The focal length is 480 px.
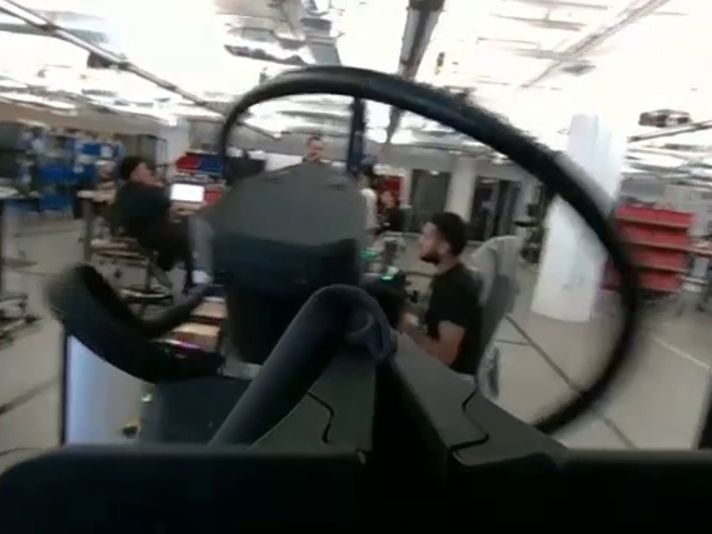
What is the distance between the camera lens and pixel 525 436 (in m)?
0.06

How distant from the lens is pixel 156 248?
11.523 feet

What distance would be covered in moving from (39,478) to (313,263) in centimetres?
11.8

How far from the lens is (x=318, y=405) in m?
0.07

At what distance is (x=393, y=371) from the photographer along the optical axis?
0.09 meters

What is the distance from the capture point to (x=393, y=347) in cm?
9.5

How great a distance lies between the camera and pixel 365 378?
79mm

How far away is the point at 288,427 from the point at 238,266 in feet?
0.30

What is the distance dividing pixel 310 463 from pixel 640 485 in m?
0.02

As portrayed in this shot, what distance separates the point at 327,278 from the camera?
6.01 inches

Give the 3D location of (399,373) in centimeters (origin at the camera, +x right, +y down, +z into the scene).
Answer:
(0.8, 1.9, 8.5)

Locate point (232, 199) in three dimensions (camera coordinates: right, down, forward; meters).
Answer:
(-0.045, -0.024, 0.172)

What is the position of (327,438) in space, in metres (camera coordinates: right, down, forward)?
(-0.004, 0.022, 0.061)

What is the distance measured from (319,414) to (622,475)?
4.1 cm

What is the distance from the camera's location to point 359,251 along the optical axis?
161mm

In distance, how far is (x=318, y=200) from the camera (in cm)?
17.7
